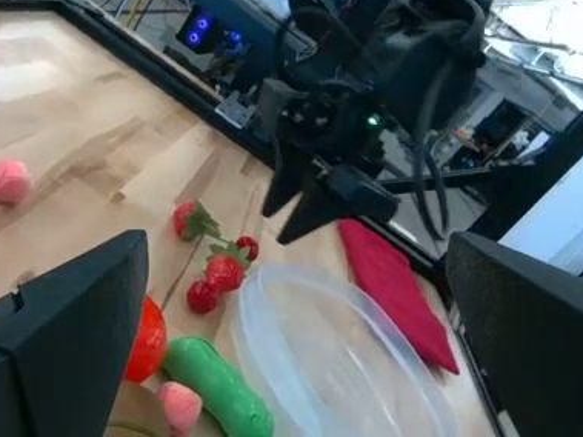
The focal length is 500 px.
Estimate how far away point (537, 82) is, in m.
4.652
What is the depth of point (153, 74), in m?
0.815
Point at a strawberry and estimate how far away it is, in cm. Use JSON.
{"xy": [200, 296], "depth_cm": 41.0}
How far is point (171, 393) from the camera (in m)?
0.294
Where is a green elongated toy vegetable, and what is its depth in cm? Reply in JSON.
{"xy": [194, 365], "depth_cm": 32.8}
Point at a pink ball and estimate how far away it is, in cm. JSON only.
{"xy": [6, 185], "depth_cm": 37.1}
